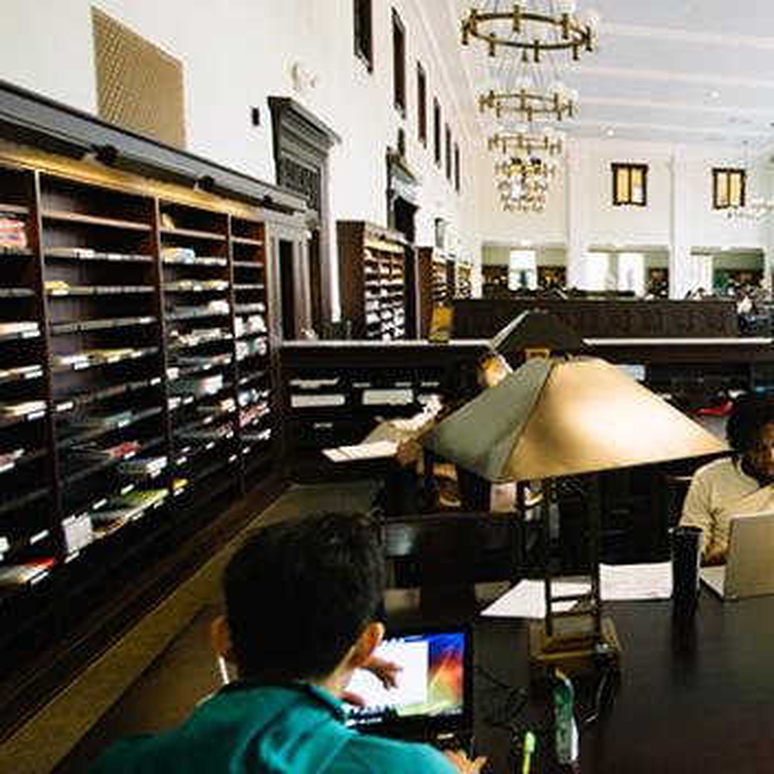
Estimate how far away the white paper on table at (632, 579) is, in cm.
229.9
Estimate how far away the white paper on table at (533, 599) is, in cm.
217.2
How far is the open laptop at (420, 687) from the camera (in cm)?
144.9
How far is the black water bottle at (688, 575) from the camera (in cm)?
212.9
